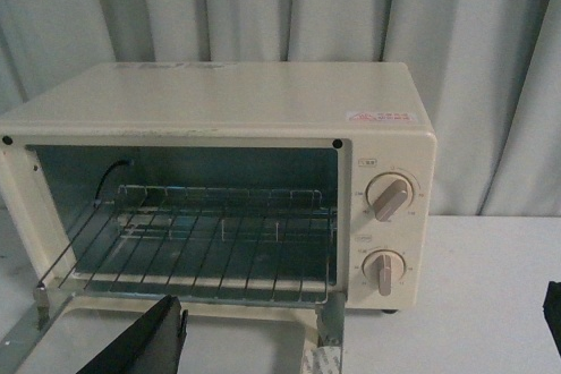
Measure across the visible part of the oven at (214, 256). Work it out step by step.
Real span ≈ 35.5 cm
Opposite edges: (22, 240), (418, 275)
Span in pixels = √((418 − 22)² + (275 − 240)²) = 398 px
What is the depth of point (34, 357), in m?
0.406
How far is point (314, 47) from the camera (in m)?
0.490
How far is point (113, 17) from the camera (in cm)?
49.5
